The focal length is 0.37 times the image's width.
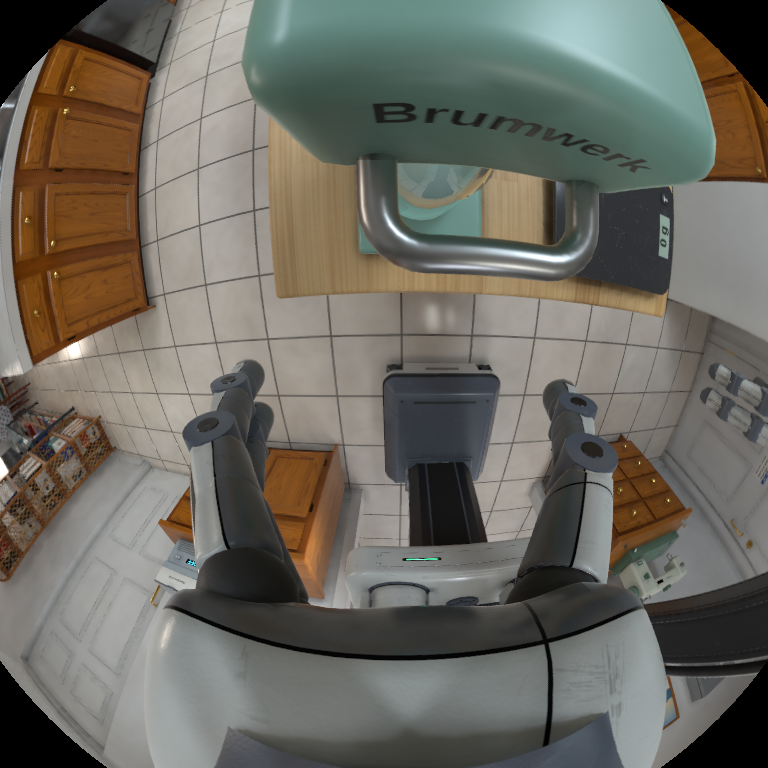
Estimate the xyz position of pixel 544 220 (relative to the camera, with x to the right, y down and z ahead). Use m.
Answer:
(0.183, -0.186, 0.252)

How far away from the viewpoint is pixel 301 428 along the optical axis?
1.481 metres

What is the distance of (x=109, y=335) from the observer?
4.196 feet

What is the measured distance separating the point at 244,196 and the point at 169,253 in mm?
523

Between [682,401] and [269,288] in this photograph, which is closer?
[269,288]

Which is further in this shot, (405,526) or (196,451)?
(405,526)

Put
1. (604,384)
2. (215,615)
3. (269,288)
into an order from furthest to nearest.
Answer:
1. (604,384)
2. (269,288)
3. (215,615)

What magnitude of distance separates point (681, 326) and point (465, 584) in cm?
193.6

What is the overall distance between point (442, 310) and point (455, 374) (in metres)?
0.285

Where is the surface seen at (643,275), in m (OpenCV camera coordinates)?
(0.341, -0.143, 0.245)

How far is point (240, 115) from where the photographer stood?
767 millimetres

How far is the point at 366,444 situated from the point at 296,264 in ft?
4.246

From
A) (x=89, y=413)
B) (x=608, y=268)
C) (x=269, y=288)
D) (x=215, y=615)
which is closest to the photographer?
(x=215, y=615)

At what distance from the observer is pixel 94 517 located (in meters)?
1.132

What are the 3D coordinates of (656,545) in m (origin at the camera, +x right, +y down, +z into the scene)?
(1.266, 0.751, 0.730)

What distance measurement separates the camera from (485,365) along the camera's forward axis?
120.6 cm

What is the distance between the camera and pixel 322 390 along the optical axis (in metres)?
1.370

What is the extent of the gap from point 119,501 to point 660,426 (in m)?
4.075

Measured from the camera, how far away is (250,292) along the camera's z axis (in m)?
1.164

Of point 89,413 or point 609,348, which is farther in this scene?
point 89,413

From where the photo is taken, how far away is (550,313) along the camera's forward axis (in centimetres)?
113.4

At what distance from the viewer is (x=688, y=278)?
779mm

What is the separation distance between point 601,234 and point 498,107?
34.3cm
